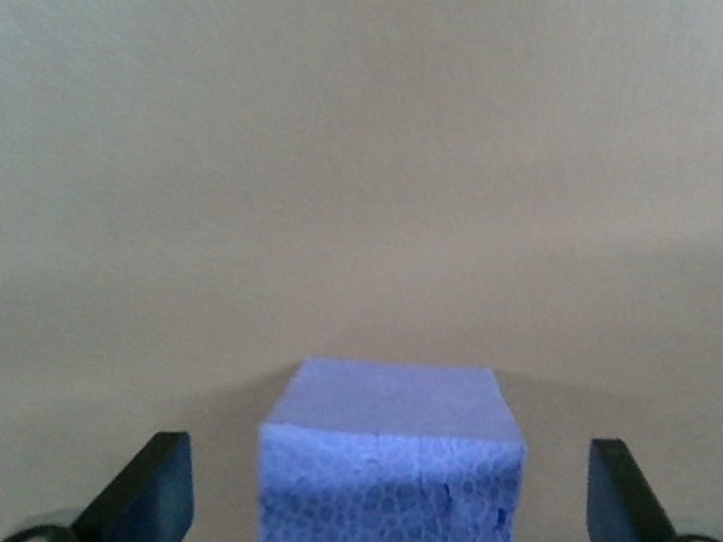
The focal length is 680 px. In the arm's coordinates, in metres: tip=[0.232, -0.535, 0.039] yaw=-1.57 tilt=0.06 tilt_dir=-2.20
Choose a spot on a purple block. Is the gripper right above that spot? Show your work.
Purple block: pixel (391, 462)
Where the gripper would land: (391, 472)
Error right in the image ≈ 0.000 m
Error up in the image ≈ 0.010 m
Image right, in the arm's axes = (cos(yaw), sin(yaw)) = (cos(-1.57), sin(-1.57)) = (0.001, -1.000)
Image up, in the arm's axes = (-sin(yaw), cos(yaw)) = (1.000, 0.001)
Move = error right × image right + error up × image up = 0.000 × (0.001, -1.000) + 0.010 × (1.000, 0.001) = (0.010, 0.000) m
Goal = tip + move = (0.232, -0.535) + (0.010, 0.000) = (0.242, -0.535) m
Distance to move = √(0.010² + 0.000²) = 0.010 m
Lined up (within 0.02 m)? 0.010 < 0.02, so yes
